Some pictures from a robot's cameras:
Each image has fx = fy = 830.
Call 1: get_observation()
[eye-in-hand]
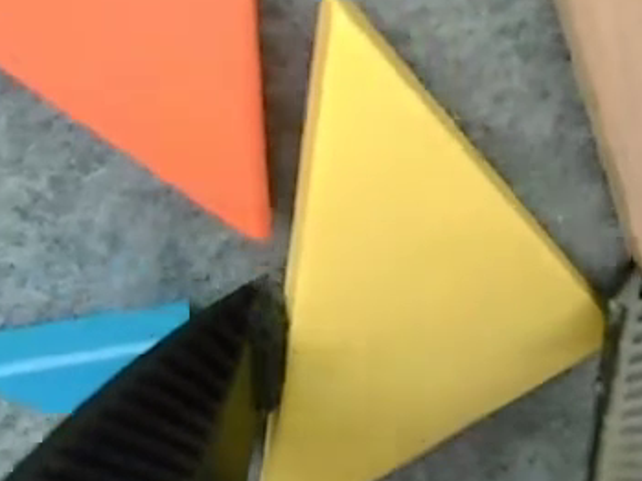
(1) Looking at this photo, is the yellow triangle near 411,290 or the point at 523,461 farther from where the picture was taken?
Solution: point at 523,461
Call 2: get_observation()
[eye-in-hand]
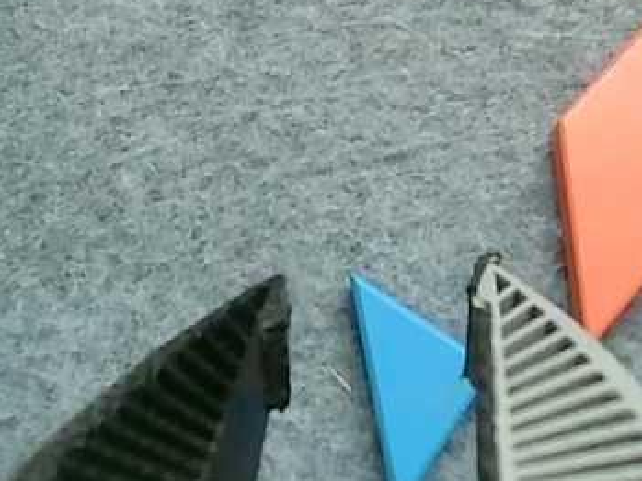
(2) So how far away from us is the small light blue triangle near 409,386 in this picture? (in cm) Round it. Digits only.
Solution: 17
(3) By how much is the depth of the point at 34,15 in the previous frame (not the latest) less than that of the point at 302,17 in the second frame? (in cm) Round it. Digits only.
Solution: 11
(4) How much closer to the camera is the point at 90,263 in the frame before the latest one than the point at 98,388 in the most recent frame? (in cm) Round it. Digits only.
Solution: 6
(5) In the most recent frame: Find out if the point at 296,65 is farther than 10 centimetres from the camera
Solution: Yes.
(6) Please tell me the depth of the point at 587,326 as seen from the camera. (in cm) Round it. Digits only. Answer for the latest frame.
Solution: 17
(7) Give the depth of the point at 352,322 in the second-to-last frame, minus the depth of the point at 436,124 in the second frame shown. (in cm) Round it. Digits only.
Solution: -7
